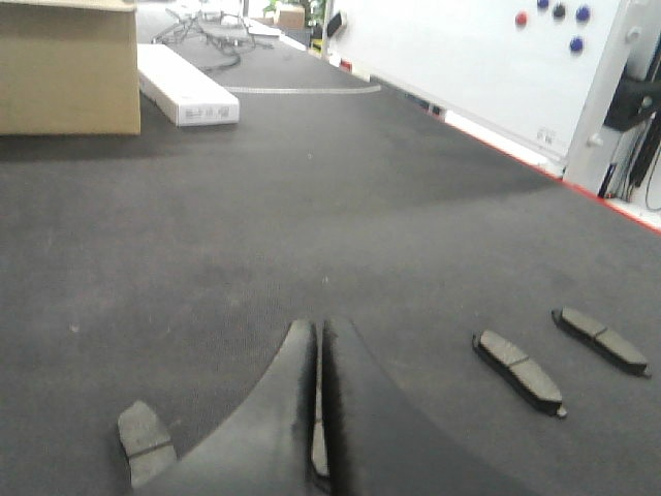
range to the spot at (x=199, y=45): 186 centimetres.
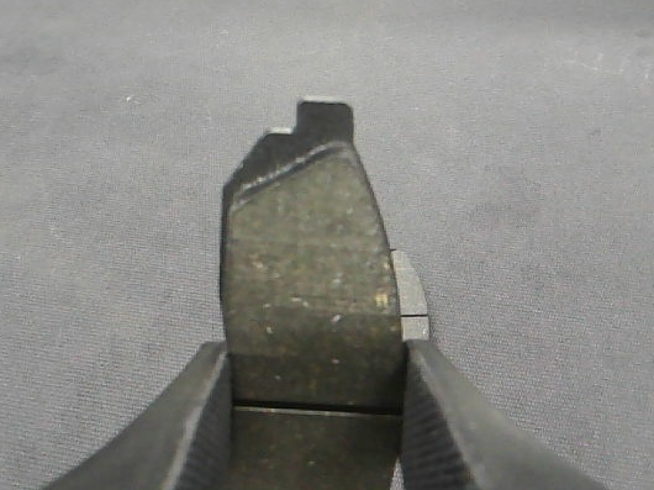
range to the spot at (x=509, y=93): 53 centimetres.
